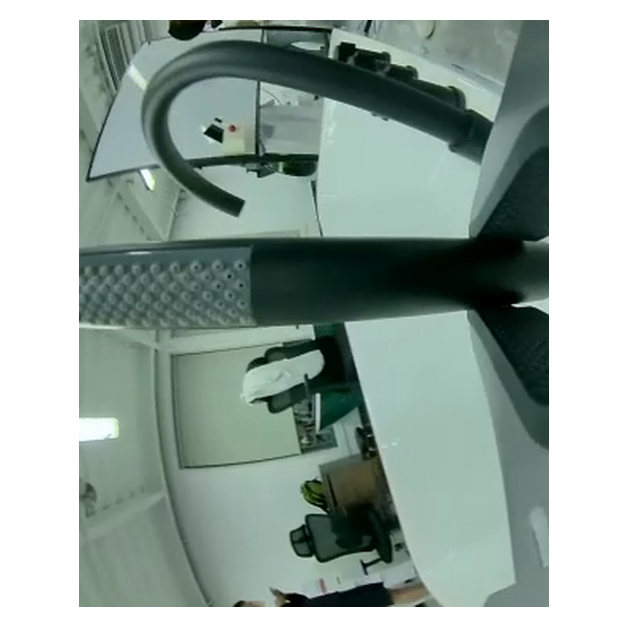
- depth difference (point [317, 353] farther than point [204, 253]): 5.6 feet.
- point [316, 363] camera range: 5.6 feet.
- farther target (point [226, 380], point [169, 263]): Point [226, 380].
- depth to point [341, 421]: 9.8 feet.
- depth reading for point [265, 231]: 12.3 feet.
